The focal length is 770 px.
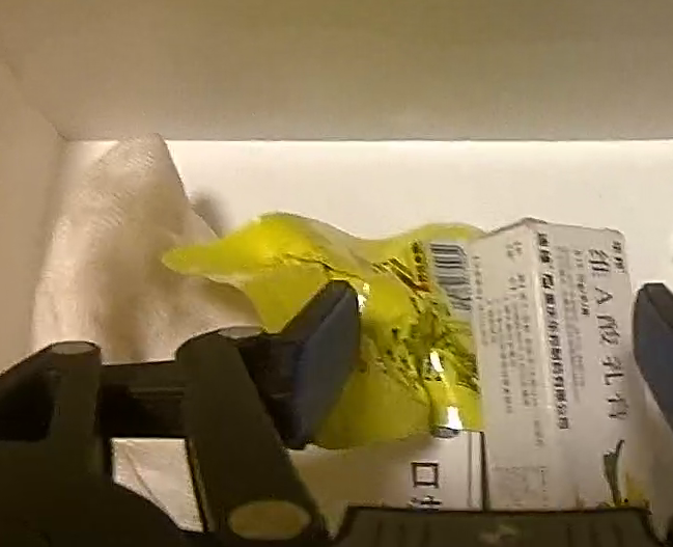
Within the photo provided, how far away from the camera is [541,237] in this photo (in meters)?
0.204

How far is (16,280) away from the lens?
253 millimetres

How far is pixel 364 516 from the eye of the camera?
0.067 meters

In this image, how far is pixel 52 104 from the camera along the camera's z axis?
10.18 inches

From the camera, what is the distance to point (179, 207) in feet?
0.724

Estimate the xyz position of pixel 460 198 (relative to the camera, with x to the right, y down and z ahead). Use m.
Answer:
(0.042, -0.025, 0.261)

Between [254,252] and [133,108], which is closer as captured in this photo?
[254,252]

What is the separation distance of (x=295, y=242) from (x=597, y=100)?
109 millimetres

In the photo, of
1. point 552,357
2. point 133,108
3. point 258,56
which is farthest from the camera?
point 133,108

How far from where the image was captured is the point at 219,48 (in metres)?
0.222

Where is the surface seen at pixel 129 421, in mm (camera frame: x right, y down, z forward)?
(-27, 20, 97)

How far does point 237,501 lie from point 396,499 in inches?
5.46

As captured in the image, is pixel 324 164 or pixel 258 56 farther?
pixel 324 164

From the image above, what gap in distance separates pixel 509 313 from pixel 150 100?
137mm

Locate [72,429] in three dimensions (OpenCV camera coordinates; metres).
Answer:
(-0.030, 0.018, 0.083)

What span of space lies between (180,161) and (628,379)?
0.562 ft

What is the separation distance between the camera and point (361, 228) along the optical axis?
26.3 centimetres

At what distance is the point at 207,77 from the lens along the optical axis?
0.237m

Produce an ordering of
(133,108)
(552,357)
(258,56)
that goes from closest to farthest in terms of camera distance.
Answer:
(552,357) < (258,56) < (133,108)

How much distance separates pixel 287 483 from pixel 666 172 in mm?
225

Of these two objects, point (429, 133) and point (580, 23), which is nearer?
point (580, 23)

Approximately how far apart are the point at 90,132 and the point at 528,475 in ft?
0.635

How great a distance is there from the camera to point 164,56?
0.227m
